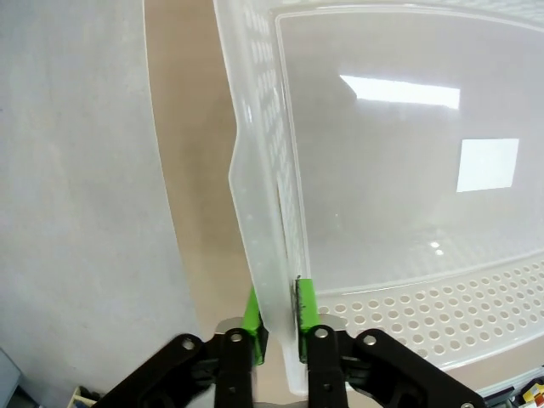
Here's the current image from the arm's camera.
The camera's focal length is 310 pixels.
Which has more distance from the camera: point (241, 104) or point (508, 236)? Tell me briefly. Between point (508, 236) and point (241, 104), the one lying at greater depth is point (508, 236).
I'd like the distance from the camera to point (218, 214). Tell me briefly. The camera sees point (218, 214) at a depth of 189 mm.
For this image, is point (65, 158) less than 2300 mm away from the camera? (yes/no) Yes.
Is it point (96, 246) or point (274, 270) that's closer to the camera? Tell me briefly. Point (96, 246) and point (274, 270) differ in depth, and the closer of them is point (274, 270).
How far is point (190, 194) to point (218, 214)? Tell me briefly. The distance from point (190, 194) to point (218, 214) is 21 mm.
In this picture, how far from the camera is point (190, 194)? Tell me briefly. Point (190, 194) is at a depth of 183 mm.
